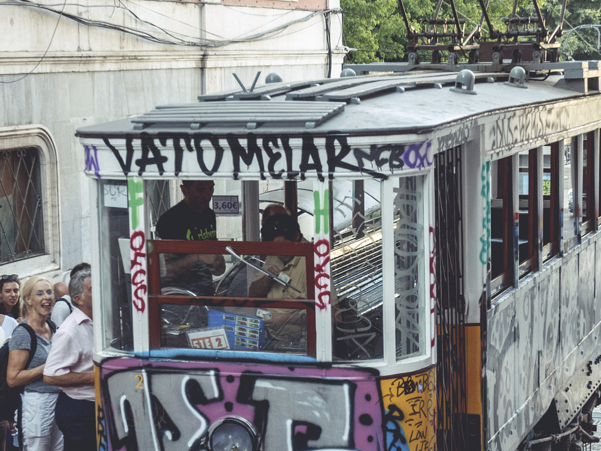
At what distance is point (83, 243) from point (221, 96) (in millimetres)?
7468

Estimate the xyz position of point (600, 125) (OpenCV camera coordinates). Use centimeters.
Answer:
(249, -83, 1029)

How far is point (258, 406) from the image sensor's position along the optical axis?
6.15m

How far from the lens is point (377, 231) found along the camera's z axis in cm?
608

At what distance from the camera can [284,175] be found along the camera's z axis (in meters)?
6.04

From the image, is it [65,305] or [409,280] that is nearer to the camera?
[409,280]

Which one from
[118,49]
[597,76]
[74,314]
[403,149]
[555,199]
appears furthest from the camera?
[118,49]

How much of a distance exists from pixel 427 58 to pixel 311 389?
6457 mm

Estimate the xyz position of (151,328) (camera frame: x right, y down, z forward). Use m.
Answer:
(-0.76, 0.52, 6.32)

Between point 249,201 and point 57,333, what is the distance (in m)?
1.45

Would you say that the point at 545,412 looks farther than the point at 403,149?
Yes

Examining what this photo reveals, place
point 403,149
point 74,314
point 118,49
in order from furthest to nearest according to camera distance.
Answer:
1. point 118,49
2. point 74,314
3. point 403,149

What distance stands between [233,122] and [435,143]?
101 cm

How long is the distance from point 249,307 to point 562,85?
4.46 meters

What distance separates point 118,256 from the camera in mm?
6417

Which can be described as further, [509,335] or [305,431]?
[509,335]

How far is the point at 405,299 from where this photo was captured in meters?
6.10

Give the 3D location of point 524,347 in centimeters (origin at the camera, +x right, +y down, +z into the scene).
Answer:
(143, 78, 785)

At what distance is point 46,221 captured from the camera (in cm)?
1366

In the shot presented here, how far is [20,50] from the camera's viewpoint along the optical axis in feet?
42.1

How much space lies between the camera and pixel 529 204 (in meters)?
8.05

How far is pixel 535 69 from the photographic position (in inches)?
388

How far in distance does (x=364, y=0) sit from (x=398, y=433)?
77.3 ft
